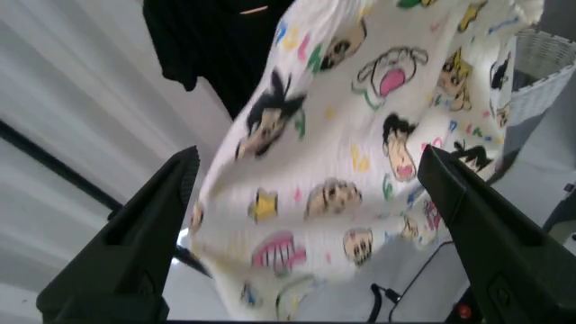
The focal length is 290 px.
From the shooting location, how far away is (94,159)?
106.9 centimetres

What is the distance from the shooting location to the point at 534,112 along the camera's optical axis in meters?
0.832

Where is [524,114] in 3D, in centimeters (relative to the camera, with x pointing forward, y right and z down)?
(82.5, 68.5, -13.9)

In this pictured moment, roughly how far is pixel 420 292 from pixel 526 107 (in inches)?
23.12

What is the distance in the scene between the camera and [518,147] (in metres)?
0.968

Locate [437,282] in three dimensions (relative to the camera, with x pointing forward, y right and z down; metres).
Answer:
(0.770, 0.407, 0.314)

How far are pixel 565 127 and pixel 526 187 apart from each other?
305 millimetres

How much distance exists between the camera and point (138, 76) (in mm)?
1046

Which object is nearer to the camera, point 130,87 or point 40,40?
point 40,40

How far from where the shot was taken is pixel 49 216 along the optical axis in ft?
3.439

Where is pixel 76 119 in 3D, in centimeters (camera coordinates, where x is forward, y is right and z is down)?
(97.7, -69.5, -14.8)

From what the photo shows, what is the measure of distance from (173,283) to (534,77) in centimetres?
157.4

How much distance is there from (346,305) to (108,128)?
1056 millimetres

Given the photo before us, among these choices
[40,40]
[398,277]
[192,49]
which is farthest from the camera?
[398,277]

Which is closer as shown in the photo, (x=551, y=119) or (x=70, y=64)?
(x=70, y=64)

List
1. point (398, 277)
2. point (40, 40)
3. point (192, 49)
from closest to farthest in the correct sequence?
point (192, 49) < point (40, 40) < point (398, 277)

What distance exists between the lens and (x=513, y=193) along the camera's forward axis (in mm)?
1014

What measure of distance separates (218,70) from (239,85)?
6.1 centimetres

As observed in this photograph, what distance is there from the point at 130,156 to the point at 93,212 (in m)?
0.263

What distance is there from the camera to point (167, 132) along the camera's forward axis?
1.208 metres

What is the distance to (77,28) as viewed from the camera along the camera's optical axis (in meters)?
0.882

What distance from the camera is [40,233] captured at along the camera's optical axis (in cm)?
105.1

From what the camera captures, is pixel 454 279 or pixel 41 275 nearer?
pixel 454 279
